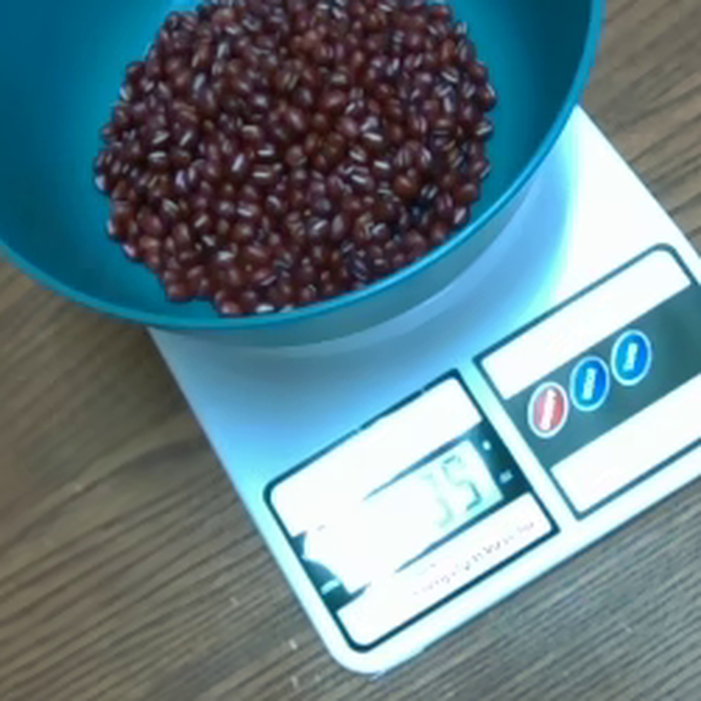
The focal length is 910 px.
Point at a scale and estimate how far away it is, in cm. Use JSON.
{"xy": [442, 445], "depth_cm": 26.5}
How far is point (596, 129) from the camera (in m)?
0.282
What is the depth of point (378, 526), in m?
0.262
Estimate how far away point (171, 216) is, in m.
0.262
